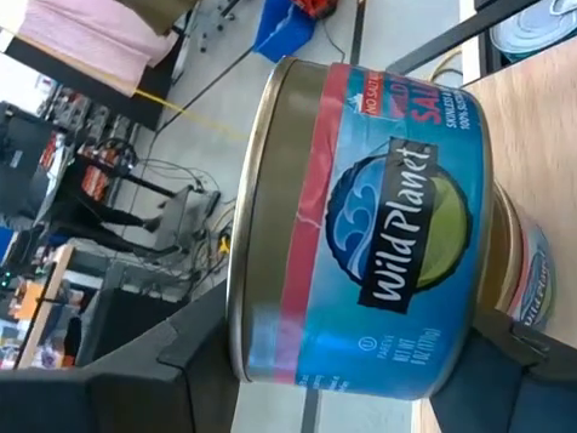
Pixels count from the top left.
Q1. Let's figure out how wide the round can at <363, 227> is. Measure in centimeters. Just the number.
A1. 4.6

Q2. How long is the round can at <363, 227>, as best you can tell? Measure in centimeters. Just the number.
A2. 6.7

